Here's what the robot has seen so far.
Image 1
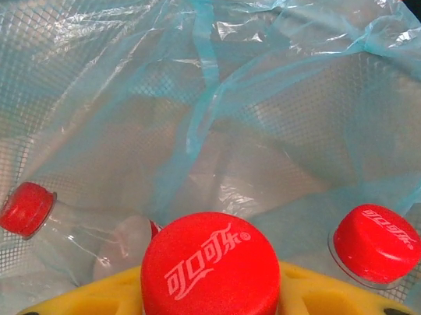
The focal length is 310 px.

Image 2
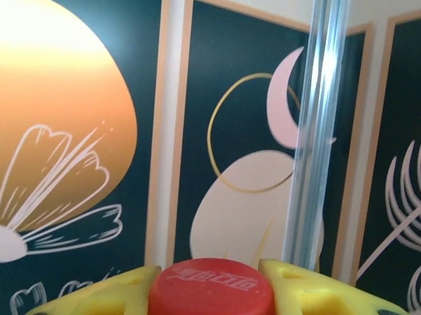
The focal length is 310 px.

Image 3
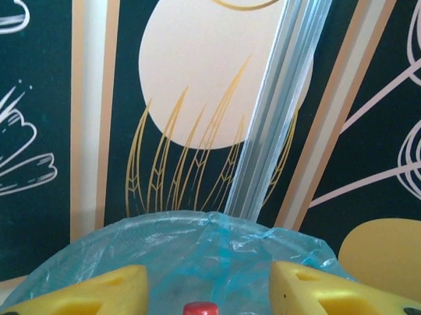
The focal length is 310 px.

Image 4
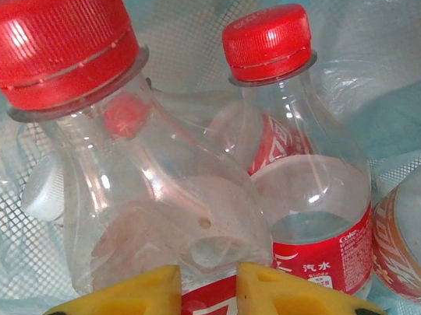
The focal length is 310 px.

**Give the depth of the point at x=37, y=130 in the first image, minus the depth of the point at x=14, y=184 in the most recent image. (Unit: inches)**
1.3 inches

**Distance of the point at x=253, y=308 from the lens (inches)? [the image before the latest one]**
10.2 inches

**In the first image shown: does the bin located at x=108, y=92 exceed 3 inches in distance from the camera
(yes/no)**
yes

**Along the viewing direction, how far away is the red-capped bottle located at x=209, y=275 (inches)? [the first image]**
2.4 inches

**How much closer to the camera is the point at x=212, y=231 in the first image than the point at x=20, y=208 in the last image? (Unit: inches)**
2.7 inches

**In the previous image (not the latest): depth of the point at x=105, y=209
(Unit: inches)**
15.6 inches

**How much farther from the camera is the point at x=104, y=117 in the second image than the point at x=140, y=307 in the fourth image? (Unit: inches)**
11.8 inches

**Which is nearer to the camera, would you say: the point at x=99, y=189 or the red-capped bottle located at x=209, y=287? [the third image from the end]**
the red-capped bottle located at x=209, y=287

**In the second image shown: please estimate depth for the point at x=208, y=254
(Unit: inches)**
18.4 inches

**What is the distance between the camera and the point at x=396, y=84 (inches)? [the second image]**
16.6 inches

